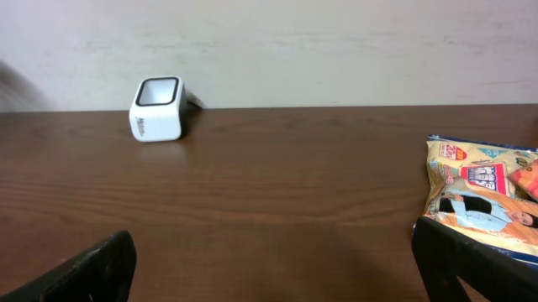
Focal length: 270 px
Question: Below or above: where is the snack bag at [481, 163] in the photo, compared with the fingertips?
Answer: The snack bag at [481, 163] appears above the fingertips in the photo.

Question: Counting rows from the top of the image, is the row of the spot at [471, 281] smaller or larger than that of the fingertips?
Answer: The row number is larger for the spot at [471, 281].

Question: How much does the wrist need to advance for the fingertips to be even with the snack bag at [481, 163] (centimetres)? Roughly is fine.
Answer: Roughly 24 cm.

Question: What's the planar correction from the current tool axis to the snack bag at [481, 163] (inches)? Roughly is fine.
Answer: Shift 11 in to the right and 4 in down.

